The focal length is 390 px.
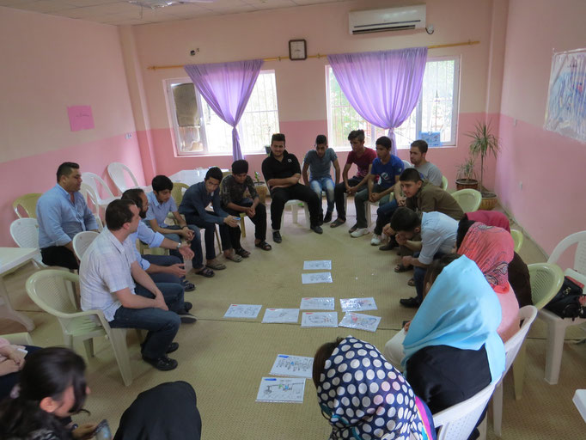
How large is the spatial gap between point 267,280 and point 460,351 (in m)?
2.46

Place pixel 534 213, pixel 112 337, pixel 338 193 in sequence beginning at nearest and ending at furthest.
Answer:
pixel 112 337, pixel 534 213, pixel 338 193

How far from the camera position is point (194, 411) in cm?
133

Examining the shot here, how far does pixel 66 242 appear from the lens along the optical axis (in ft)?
10.8

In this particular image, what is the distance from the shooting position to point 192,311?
3258 millimetres

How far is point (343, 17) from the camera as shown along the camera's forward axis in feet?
18.5

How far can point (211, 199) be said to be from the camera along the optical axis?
417 centimetres

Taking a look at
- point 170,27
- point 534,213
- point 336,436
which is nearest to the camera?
point 336,436

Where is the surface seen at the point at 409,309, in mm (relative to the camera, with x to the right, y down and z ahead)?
(906, 699, 3033)

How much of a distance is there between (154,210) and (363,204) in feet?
7.79

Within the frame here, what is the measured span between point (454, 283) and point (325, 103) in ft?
16.5

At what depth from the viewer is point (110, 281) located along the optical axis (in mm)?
2271

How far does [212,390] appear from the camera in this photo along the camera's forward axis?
2.37 meters

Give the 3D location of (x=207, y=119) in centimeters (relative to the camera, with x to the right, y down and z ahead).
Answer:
(-147, -174, 671)

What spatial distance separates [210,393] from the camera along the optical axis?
7.72ft

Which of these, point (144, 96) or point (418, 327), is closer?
point (418, 327)

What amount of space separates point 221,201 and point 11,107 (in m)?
2.53

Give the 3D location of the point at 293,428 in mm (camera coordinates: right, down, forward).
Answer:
(2, 1097, 2053)

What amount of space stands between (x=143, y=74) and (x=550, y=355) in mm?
6594

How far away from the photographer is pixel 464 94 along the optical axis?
225 inches

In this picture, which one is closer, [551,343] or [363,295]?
[551,343]

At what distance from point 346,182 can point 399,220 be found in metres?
2.18

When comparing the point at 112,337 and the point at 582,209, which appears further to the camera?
the point at 582,209
